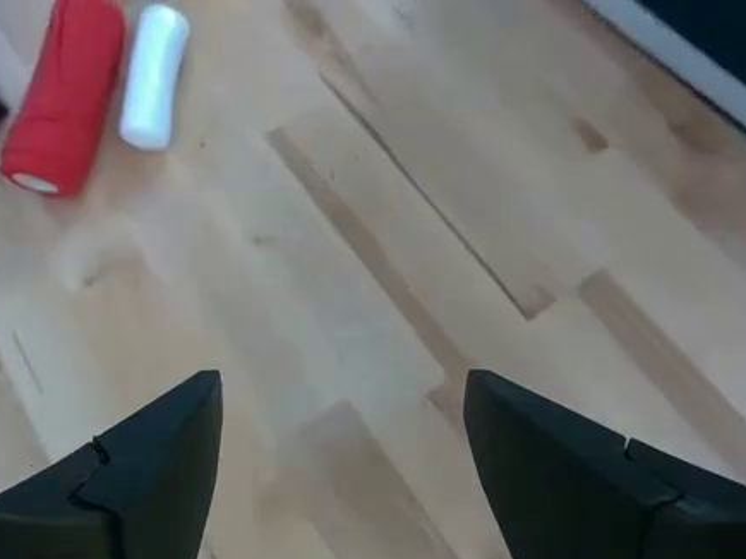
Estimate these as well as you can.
> If a flashlight at the small white roll at x=163, y=24 were aimed straight at the red roll at x=50, y=148, which way across the photo would its beam point, right or left?
left
> In a mirror-image copy of the picture, is the red roll at x=50, y=148 farther right than the small white roll at x=163, y=24?
yes
